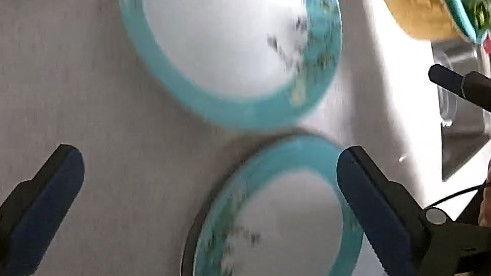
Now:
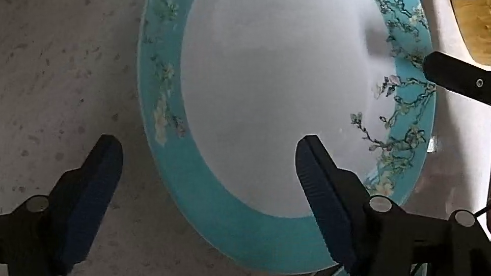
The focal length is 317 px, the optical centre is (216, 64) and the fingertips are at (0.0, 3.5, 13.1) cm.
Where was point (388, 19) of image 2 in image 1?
out of view
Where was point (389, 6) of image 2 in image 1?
out of view
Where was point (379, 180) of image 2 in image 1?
[295, 89]
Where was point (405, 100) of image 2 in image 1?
[316, 36]
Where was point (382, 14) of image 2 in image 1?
out of view
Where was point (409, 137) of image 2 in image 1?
[320, 61]
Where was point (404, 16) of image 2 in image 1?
out of view
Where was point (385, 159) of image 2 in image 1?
[301, 74]
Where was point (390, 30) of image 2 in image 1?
out of view
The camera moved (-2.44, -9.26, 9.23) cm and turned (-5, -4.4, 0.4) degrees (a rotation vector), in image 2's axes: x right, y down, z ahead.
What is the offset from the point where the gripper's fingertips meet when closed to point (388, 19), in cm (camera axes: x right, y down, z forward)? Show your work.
In image 1: out of view, so can't triangulate
Depth ≈ 22.0 cm
Right of the camera ≈ 13.5 cm
Down from the camera ≈ -3.5 cm
From the fingertips = (right, down, depth) − fingertips = (13.5, -3.5, 22.0) − (0.0, 3.5, 13.1) = (13.5, -7.0, 8.9) cm
Between the fingers? no
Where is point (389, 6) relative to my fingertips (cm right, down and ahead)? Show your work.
In image 1: out of view, so can't triangulate
Depth ≈ 21.8 cm
Right of the camera ≈ 13.5 cm
Down from the camera ≈ -4.5 cm
From the fingertips = (right, down, depth) − fingertips = (13.5, -4.5, 21.8) − (0.0, 3.5, 13.1) = (13.5, -8.0, 8.7) cm
Between the fingers? no
